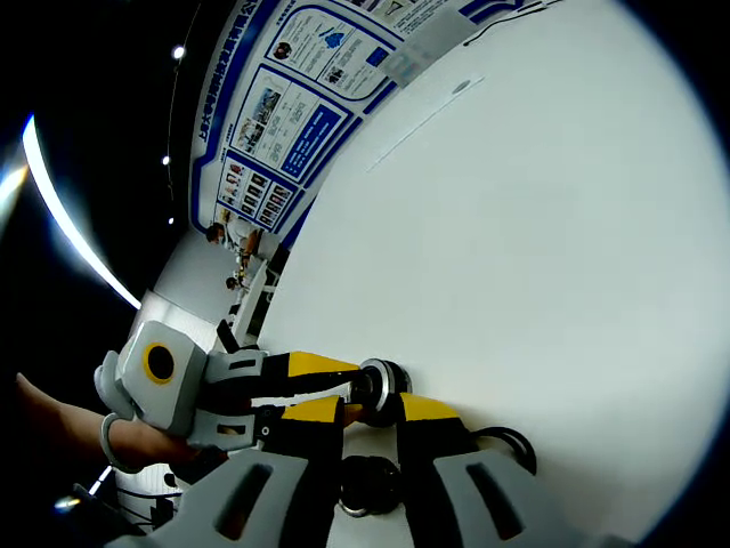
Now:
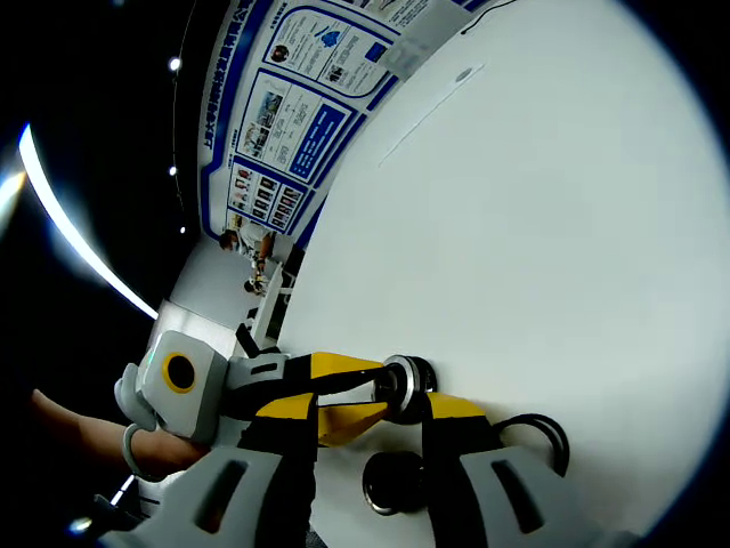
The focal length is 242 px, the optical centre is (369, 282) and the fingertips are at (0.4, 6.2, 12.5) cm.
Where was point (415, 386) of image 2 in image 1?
[390, 389]
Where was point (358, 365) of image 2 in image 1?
[335, 367]
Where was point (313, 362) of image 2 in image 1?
[290, 361]
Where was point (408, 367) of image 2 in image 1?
[384, 370]
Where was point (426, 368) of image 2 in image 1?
[401, 373]
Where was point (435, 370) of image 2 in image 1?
[410, 375]
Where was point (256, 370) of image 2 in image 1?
[234, 365]
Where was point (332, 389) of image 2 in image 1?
[308, 389]
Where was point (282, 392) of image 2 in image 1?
[260, 388]
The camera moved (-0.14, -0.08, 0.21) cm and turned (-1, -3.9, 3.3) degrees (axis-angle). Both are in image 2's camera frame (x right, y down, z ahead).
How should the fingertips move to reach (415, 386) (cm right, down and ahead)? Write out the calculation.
Same point in image 1: (390, 389)
Lens distortion: small
Corrected for the turn = (390, 389) rotated by (1, 3.9, -3.3) degrees = (413, 383)
Disparity in y = 383 − 386 = -3 px, too small to triangulate
Depth ≈ 12.3 cm
Right of the camera ≈ 2.5 cm
Down from the camera ≈ 5.7 cm
Offset = (right, down, depth) − fingertips = (2.5, 5.7, 12.3) − (0.4, 6.2, 12.5) = (2.1, -0.5, -0.2) cm
If I closed now, would that point be between the fingertips? maybe
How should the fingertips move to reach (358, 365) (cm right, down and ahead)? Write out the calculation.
Same point in image 1: (335, 367)
Lens distortion: small
Corrected for the turn = (335, 367) rotated by (1, 3.9, -3.3) degrees = (357, 363)
Disparity in y = 363 − 365 = -2 px, too small to triangulate
Depth ≈ 14.6 cm
Right of the camera ≈ -0.7 cm
Down from the camera ≈ 5.3 cm
Offset = (right, down, depth) − fingertips = (-0.7, 5.3, 14.6) − (0.4, 6.2, 12.5) = (-1.1, -0.9, 2.1) cm
If I closed now, would that point be between the fingertips? no
